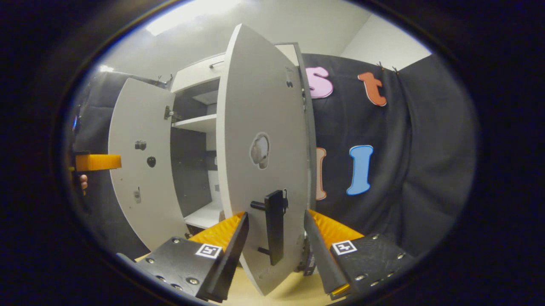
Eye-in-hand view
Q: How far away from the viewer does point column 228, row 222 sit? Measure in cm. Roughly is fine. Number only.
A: 11
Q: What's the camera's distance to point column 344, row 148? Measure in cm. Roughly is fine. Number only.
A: 61
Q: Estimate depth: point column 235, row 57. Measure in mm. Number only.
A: 127
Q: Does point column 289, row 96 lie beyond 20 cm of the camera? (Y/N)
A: Y
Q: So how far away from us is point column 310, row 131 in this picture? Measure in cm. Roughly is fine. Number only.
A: 32
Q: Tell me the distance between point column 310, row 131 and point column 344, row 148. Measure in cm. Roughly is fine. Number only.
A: 39
